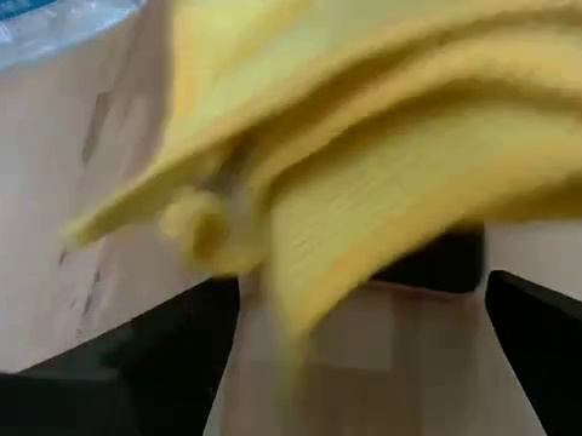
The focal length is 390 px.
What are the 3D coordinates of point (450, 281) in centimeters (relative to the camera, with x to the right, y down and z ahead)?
(4.8, 1.9, 11.4)

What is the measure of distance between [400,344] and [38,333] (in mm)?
105

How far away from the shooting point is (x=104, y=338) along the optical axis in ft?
0.23

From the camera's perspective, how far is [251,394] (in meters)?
0.11

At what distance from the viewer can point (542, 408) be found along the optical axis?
7.9 cm

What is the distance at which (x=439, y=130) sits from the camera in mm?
59

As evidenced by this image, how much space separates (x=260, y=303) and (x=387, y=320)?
3.8cm

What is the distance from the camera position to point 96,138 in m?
0.14

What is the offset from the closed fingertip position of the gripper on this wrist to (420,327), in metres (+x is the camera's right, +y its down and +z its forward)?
(0.016, 0.012, 0.004)

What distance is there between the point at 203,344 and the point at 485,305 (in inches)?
3.01

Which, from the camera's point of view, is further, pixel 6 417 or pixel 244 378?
pixel 244 378

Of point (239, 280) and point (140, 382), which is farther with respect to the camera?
point (239, 280)

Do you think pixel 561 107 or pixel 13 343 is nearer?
pixel 561 107

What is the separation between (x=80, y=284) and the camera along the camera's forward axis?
12.4cm

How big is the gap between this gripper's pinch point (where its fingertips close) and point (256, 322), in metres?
0.03

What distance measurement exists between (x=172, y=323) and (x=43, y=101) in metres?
0.12

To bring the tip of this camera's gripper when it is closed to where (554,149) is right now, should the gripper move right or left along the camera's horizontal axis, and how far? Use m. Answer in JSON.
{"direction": "right", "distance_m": 0.018}

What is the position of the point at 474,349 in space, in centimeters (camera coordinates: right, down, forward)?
(5.3, 3.8, 10.9)

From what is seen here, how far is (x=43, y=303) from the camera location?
0.12m

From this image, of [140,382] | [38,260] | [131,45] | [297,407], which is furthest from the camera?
[131,45]

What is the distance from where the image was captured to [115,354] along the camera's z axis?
0.06 metres

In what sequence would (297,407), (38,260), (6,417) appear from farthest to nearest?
(38,260)
(297,407)
(6,417)

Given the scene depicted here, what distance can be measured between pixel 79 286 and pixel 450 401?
113 mm

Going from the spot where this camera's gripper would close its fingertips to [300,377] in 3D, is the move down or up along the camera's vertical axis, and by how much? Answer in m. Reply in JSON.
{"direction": "down", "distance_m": 0.024}

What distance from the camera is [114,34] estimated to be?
0.16 meters

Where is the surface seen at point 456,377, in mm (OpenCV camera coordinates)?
(47, 45, 106)
